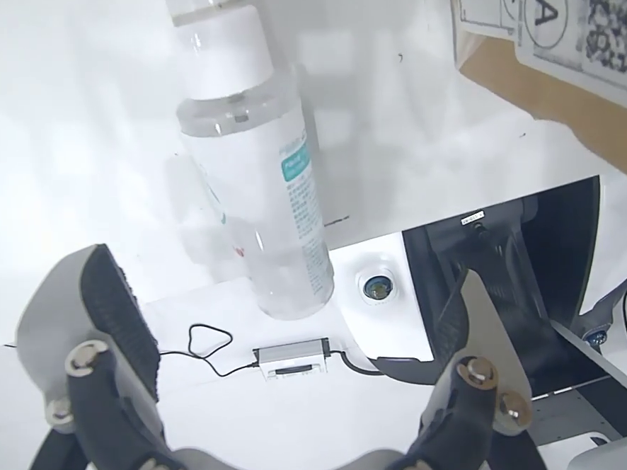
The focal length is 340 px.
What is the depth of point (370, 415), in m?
1.497
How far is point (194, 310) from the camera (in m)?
1.109
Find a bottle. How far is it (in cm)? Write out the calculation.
Pixel: (240, 117)
Endpoints: (177, 114), (294, 84)
Apparent size = √((294 − 177)² + (114 − 84)²) = 121 px
True size ≈ 3.7 cm
Distance = focal length × true size / apparent size = 340 × 3.7 / 121 = 10.4 cm
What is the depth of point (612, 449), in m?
0.376
